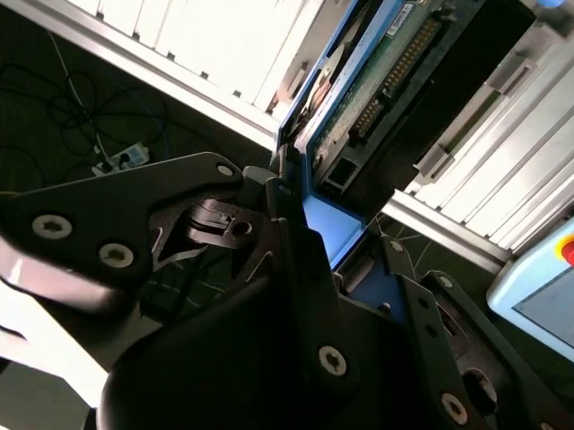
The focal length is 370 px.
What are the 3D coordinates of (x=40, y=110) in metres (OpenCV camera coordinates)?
(-0.875, -0.372, 1.272)

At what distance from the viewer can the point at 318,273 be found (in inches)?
3.41

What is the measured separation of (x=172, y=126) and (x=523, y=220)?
1.131m

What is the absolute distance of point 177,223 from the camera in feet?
0.348

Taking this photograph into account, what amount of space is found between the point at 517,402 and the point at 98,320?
9.7 cm

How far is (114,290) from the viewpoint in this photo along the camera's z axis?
6.5 centimetres

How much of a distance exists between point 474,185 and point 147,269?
44.3 cm

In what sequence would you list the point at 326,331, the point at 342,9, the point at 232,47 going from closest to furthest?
the point at 326,331, the point at 342,9, the point at 232,47

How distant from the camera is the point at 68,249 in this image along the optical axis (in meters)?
0.065

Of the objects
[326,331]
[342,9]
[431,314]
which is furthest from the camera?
[342,9]

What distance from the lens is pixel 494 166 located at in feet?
1.373

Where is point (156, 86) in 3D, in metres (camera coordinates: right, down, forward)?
(-0.144, -0.142, 0.398)

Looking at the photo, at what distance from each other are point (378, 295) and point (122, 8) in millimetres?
395

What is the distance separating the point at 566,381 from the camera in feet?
5.962

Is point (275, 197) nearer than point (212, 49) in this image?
Yes

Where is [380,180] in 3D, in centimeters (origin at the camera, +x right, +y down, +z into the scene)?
(3.4, -1.3, 13.0)

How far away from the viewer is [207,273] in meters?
1.492

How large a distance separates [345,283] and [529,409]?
60mm

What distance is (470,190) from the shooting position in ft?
1.430

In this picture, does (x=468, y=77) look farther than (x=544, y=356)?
No

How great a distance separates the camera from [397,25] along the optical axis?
12.6cm

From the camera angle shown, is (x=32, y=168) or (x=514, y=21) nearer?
(x=514, y=21)

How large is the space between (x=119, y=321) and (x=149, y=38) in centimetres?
38.4
